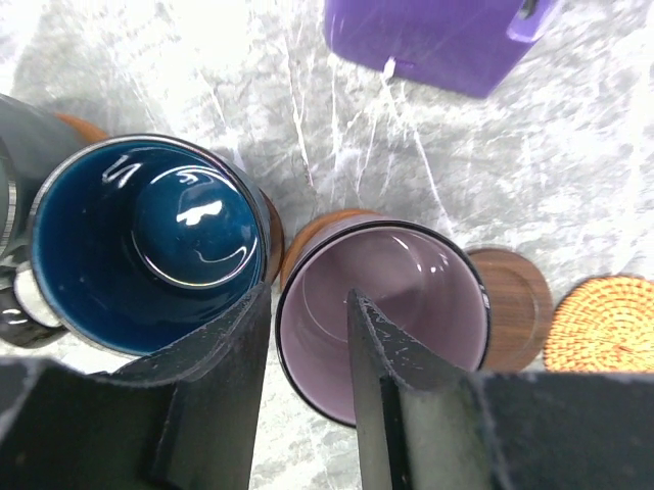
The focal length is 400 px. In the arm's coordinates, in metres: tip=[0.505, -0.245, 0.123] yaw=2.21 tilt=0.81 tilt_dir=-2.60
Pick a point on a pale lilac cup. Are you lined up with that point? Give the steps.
Pale lilac cup: at (434, 296)
Going straight down, the gripper lands at: (300, 264)
Gap right in the picture ≈ 0.071 m
Gap up in the picture ≈ -0.013 m
Picture right, in the arm's axes = (cos(yaw), sin(yaw)) = (cos(2.21), sin(2.21)) = (-0.597, 0.803)
Picture up, in the arm's axes = (-sin(yaw), cos(yaw)) = (-0.803, -0.597)
Move = gap right × picture right + gap up × picture up = 0.071 × (-0.597, 0.803) + (-0.013) × (-0.803, -0.597) = (-0.032, 0.065) m
Target = tip + move = (0.505, -0.245) + (-0.032, 0.065) = (0.473, -0.180) m
Length of the move = √((-0.032)² + 0.065²) = 0.072 m
Lined up (within 0.02 m)? 0.072 ≥ 0.02, so no
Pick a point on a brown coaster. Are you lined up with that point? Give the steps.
Brown coaster: at (319, 221)
Going straight down, the gripper lands at: (300, 264)
Gap right in the picture ≈ 0.011 m
Gap up in the picture ≈ 0.027 m
Picture right, in the arm's axes = (cos(yaw), sin(yaw)) = (cos(2.21), sin(2.21)) = (-0.597, 0.803)
Picture up, in the arm's axes = (-sin(yaw), cos(yaw)) = (-0.803, -0.597)
Move = gap right × picture right + gap up × picture up = 0.011 × (-0.597, 0.803) + 0.027 × (-0.803, -0.597) = (-0.028, -0.007) m
Target = tip + move = (0.505, -0.245) + (-0.028, -0.007) = (0.477, -0.252) m
Length of the move = √((-0.028)² + (-0.007)²) = 0.029 m
Lined up (within 0.02 m)? 0.029 ≥ 0.02, so no
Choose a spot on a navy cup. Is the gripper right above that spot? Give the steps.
Navy cup: at (148, 245)
Going straight down, the gripper lands at: (300, 264)
Gap right in the picture ≈ -0.086 m
Gap up in the picture ≈ 0.012 m
Picture right, in the arm's axes = (cos(yaw), sin(yaw)) = (cos(2.21), sin(2.21)) = (-0.597, 0.803)
Picture up, in the arm's axes = (-sin(yaw), cos(yaw)) = (-0.803, -0.597)
Move = gap right × picture right + gap up × picture up = -0.086 × (-0.597, 0.803) + 0.012 × (-0.803, -0.597) = (0.042, -0.076) m
Target = tip + move = (0.505, -0.245) + (0.042, -0.076) = (0.547, -0.321) m
Length of the move = √(0.042² + (-0.076)²) = 0.087 m
Lined up (within 0.02 m)? 0.087 ≥ 0.02, so no
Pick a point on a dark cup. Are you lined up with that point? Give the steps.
Dark cup: at (19, 154)
Going straight down, the gripper lands at: (300, 264)
Gap right in the picture ≈ -0.109 m
Gap up in the picture ≈ 0.051 m
Picture right, in the arm's axes = (cos(yaw), sin(yaw)) = (cos(2.21), sin(2.21)) = (-0.597, 0.803)
Picture up, in the arm's axes = (-sin(yaw), cos(yaw)) = (-0.803, -0.597)
Move = gap right × picture right + gap up × picture up = -0.109 × (-0.597, 0.803) + 0.051 × (-0.803, -0.597) = (0.024, -0.118) m
Target = tip + move = (0.505, -0.245) + (0.024, -0.118) = (0.529, -0.363) m
Length of the move = √(0.024² + (-0.118)²) = 0.120 m
Lined up (within 0.02 m)? 0.120 ≥ 0.02, so no
